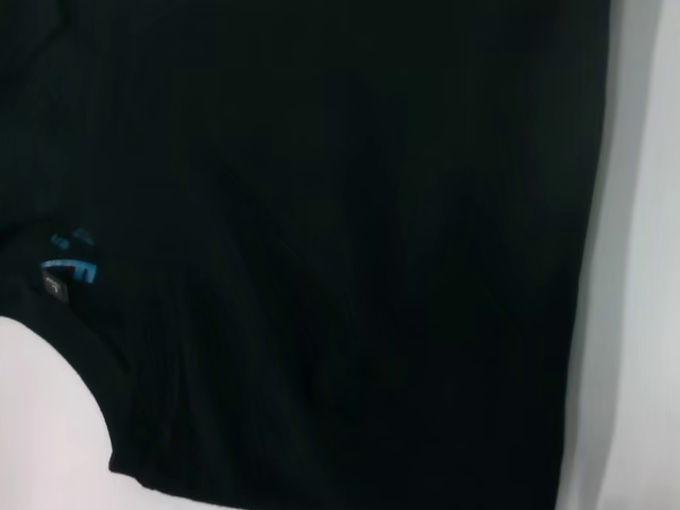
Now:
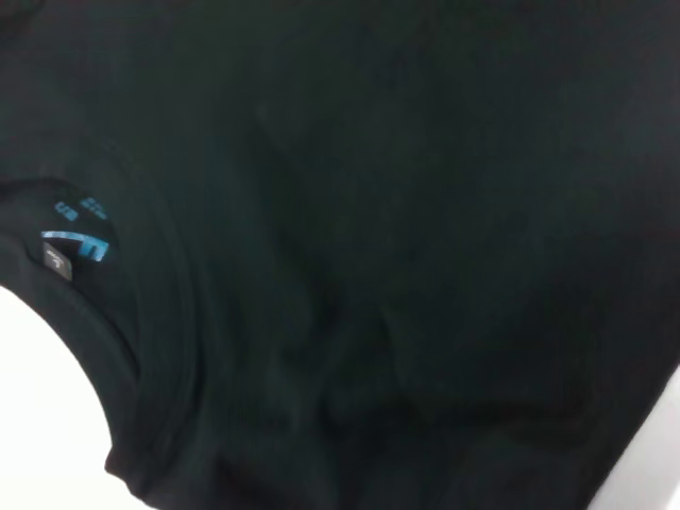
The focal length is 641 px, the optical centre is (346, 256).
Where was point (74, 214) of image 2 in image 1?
[67, 243]
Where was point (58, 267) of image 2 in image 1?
[57, 291]
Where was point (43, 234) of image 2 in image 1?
[42, 264]
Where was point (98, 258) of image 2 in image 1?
[90, 280]
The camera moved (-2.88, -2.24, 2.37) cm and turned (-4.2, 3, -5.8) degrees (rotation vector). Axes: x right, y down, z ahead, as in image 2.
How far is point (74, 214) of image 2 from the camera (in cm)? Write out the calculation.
Same point in image 1: (67, 243)
Lens distortion: small
Without the rotation = (67, 243) rotated by (4.2, -3, 5.8) degrees = (30, 164)
Shift in y = 164 - 214 = -50 px
Pixels from centre = 164 - 256 = -92 px
Depth = (focal length * move down - pixels from centre * move ahead) / shift = (641 * (-2.24) - (-92) * 2.37) / (-50) = (-1435.84 - (-218.04)) / (-50) = -1217.8 / (-50) = 24.4 cm
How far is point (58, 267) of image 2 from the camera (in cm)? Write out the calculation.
Same point in image 1: (57, 291)
Lens distortion: small
Without the rotation = (57, 291) rotated by (4.2, -3, 5.8) degrees = (16, 212)
Shift in y = 212 - 267 = -55 px
Pixels from centre = 212 - 256 = -44 px
Depth = (focal length * move down - pixels from centre * move ahead) / shift = (641 * (-2.24) - (-44) * 2.37) / (-55) = (-1435.84 - (-104.28)) / (-55) = -1331.56 / (-55) = 24.2 cm
